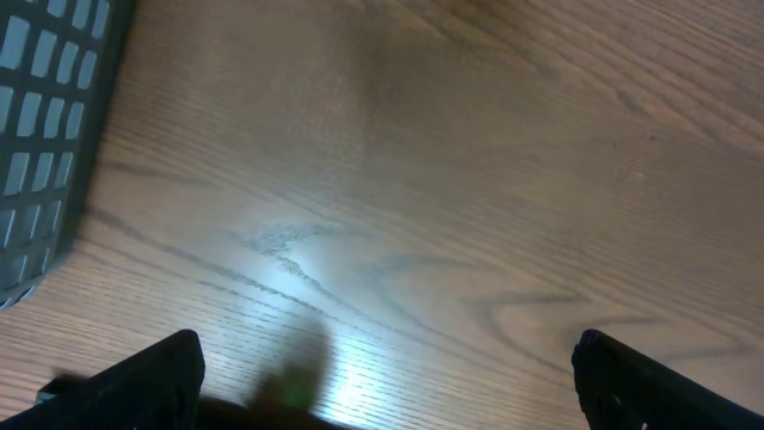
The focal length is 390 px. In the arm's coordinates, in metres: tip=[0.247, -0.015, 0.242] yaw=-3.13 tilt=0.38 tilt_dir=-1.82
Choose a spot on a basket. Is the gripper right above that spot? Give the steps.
Basket: at (42, 133)
Going straight down, the gripper lands at: (353, 227)
Error right in the image ≈ -0.195 m
Error up in the image ≈ 0.069 m
Image right, in the arm's axes = (cos(yaw), sin(yaw)) = (cos(-3.13), sin(-3.13)) = (-1.000, -0.012)
Image up, in the arm's axes = (-sin(yaw), cos(yaw)) = (0.012, -1.000)
Move = error right * image right + error up * image up = -0.195 * (-1.000, -0.012) + 0.069 * (0.012, -1.000) = (0.196, -0.067) m
Target = tip + move = (0.247, -0.015) + (0.196, -0.067) = (0.443, -0.082) m
Distance to move = sqrt(0.196^2 + (-0.067)^2) = 0.207 m
Lined up (within 0.02 m)? 0.207 >= 0.02, so no
